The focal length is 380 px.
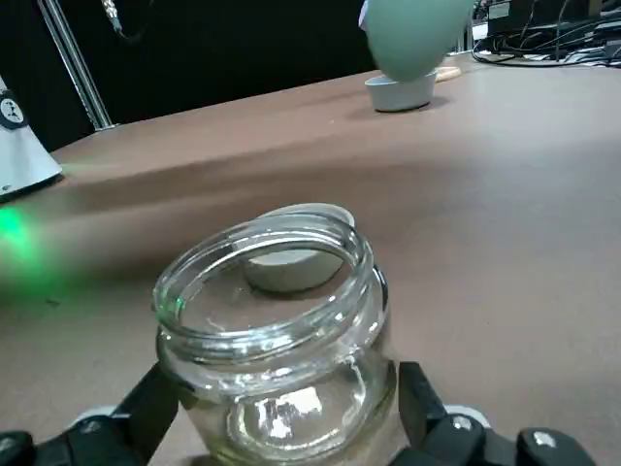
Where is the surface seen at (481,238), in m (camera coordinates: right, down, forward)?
(0.109, 0.002, 0.239)

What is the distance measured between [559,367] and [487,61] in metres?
0.899

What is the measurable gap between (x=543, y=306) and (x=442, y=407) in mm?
104

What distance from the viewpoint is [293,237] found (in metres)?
0.187

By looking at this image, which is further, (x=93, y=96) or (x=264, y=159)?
(x=93, y=96)

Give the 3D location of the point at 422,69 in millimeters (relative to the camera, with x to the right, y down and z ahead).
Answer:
(122, -182, 412)

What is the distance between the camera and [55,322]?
251 millimetres

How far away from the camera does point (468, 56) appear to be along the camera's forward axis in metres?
1.017

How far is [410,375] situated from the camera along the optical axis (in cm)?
12.5

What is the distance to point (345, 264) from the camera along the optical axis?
0.744 ft

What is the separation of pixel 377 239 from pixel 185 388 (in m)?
0.171

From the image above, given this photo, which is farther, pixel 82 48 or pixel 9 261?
pixel 82 48

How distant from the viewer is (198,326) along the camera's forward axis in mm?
197

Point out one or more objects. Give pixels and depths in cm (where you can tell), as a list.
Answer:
- spoon bowl (417, 38): 37.4 cm
- transparent spice bottle (272, 341)

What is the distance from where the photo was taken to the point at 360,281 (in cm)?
14.4

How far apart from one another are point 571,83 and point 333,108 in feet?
1.274

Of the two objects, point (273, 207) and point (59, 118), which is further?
point (59, 118)

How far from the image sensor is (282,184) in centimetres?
40.5
